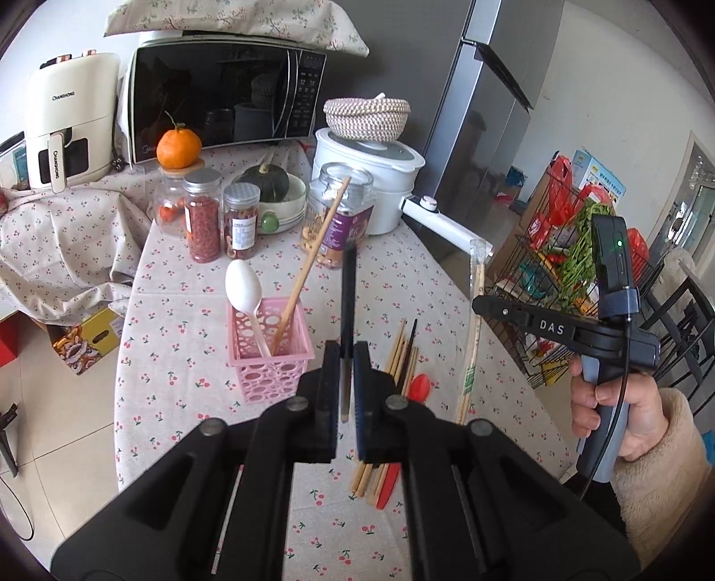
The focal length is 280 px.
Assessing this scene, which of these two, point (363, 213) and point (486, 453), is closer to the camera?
point (486, 453)

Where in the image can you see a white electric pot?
[380, 179]

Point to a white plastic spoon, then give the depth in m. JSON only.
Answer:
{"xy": [244, 286], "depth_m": 0.252}

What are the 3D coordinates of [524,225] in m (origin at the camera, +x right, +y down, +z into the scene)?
(0.766, -0.235, 0.979)

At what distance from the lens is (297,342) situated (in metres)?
0.282

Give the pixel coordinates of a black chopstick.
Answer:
(347, 291)

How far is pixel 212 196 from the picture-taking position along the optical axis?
1.151 feet

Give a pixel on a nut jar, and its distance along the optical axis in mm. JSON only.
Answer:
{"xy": [346, 210], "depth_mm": 412}

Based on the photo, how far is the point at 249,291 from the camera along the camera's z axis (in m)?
0.254

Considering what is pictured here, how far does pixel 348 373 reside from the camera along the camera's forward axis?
119 mm

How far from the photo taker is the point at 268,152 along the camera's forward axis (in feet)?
2.130

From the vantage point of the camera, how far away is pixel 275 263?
18.05 inches

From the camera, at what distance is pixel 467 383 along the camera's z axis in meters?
0.237

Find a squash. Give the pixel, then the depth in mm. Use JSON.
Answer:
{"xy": [277, 197], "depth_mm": 483}

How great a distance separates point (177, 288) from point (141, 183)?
290 mm

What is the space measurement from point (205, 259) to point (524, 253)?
69.8 centimetres

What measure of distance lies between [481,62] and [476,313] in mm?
590

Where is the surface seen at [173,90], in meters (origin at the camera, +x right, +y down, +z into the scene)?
(-0.324, -0.358, 0.346)

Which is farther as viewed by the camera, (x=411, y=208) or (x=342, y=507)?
(x=411, y=208)

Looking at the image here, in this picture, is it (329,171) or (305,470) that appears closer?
(305,470)

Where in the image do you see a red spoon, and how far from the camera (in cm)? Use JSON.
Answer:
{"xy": [420, 387], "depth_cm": 33.0}

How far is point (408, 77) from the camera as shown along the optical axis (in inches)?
22.22

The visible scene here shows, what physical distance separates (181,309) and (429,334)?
0.379 metres
